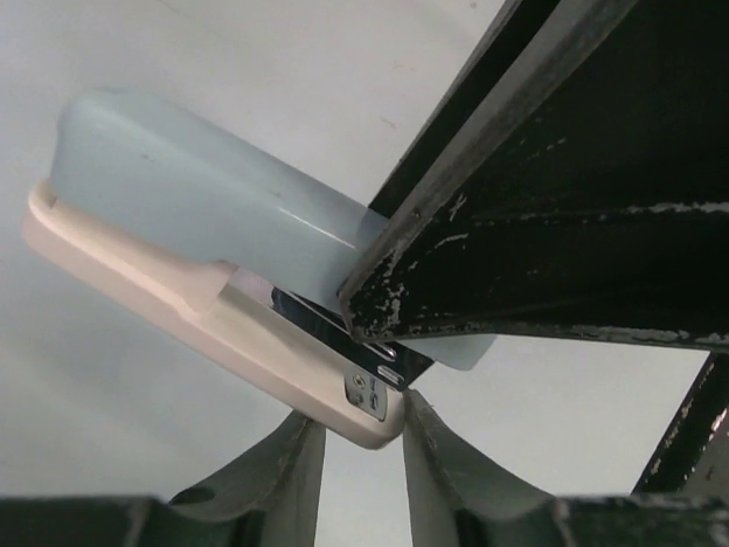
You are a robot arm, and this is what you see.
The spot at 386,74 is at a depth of 253 mm.
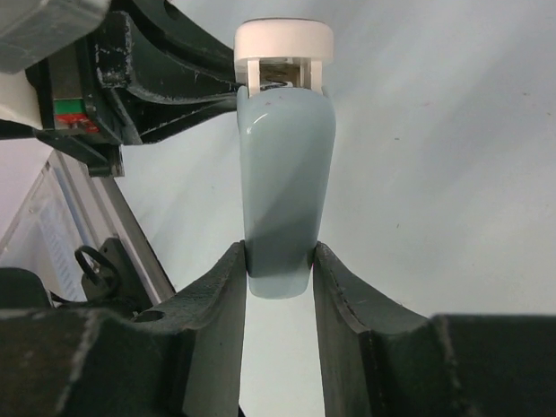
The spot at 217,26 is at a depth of 344 mm.
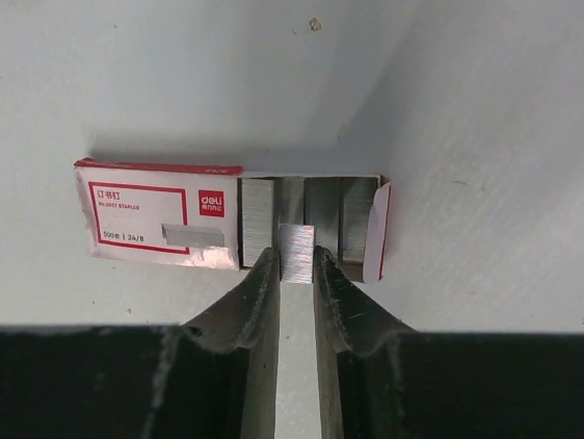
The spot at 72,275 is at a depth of 194 mm.
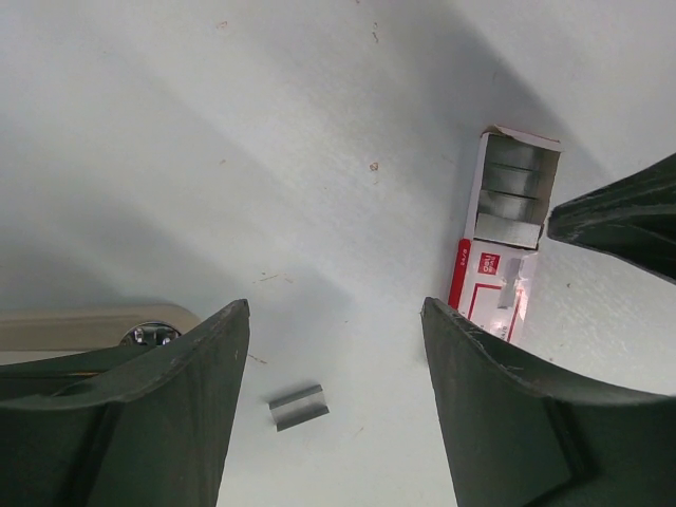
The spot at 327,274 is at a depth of 195 mm.
